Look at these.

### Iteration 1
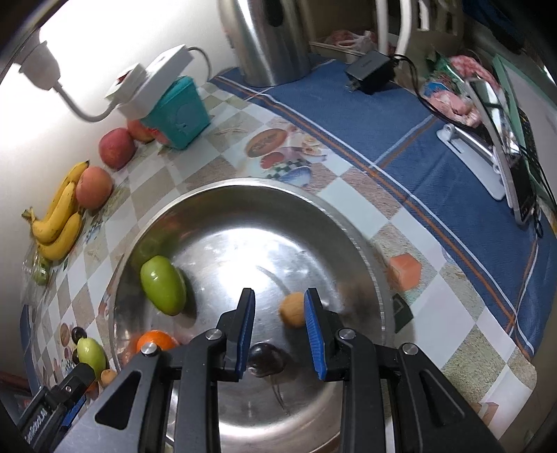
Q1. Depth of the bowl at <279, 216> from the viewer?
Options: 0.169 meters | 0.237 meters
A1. 0.169 meters

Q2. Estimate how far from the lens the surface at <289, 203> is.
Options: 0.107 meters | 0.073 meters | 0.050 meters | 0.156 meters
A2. 0.156 meters

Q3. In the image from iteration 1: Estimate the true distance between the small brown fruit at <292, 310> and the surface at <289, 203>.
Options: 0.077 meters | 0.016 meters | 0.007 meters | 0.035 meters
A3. 0.077 meters

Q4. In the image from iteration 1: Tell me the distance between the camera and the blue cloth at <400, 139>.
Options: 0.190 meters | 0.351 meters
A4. 0.190 meters


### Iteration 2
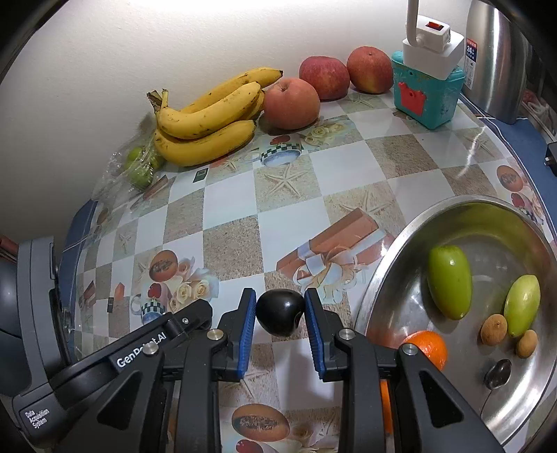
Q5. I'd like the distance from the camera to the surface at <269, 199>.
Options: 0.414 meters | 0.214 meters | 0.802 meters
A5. 0.214 meters

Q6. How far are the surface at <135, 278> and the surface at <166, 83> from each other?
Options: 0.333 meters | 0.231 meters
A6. 0.333 meters

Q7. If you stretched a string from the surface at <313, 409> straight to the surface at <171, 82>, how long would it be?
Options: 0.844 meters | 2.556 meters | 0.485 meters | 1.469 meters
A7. 0.485 meters


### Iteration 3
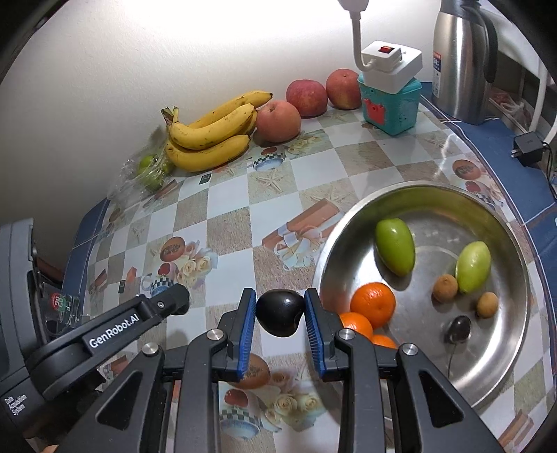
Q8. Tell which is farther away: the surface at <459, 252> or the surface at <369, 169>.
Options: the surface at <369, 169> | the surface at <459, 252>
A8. the surface at <369, 169>

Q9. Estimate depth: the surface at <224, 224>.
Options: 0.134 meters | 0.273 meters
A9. 0.273 meters

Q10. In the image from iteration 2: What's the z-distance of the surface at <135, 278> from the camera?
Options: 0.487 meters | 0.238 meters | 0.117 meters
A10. 0.238 meters

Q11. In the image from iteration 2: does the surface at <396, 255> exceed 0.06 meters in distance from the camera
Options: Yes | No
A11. Yes


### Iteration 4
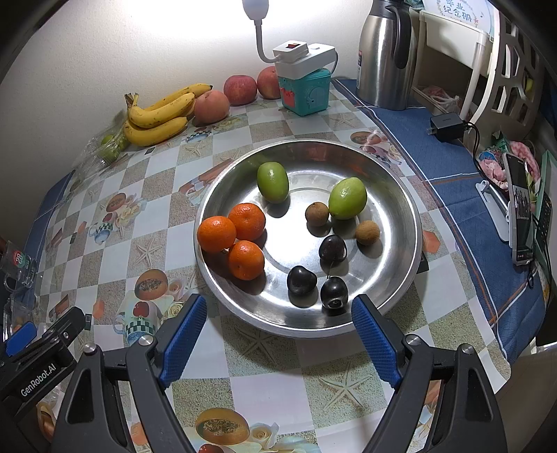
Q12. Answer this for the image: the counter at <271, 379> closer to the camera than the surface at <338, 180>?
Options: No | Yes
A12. Yes

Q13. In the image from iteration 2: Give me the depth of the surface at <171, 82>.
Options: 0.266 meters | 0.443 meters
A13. 0.266 meters

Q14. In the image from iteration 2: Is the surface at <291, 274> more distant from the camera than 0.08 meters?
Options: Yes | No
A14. Yes

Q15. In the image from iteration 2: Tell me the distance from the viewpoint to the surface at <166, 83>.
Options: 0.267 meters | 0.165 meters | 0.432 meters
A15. 0.267 meters

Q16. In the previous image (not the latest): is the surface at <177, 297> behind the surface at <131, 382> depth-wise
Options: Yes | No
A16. Yes

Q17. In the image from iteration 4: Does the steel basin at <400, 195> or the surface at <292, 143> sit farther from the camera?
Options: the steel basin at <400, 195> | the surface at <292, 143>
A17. the surface at <292, 143>

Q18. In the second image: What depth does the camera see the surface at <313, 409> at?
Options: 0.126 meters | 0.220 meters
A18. 0.126 meters

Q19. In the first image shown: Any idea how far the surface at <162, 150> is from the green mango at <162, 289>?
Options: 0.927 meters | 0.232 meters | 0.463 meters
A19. 0.232 meters

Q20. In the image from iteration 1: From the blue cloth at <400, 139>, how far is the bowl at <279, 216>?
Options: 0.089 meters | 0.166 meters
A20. 0.166 meters

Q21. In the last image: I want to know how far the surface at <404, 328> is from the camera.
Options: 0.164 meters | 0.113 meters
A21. 0.164 meters

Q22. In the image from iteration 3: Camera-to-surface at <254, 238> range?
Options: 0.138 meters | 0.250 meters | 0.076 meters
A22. 0.250 meters

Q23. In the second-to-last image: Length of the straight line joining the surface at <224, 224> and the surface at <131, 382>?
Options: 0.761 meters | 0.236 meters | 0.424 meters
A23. 0.236 meters

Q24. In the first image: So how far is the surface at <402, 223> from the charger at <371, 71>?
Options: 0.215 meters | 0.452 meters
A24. 0.215 meters

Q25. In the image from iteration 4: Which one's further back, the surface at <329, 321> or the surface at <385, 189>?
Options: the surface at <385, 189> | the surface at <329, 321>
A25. the surface at <385, 189>

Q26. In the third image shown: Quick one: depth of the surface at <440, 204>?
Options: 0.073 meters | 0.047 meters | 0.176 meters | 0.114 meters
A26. 0.176 meters

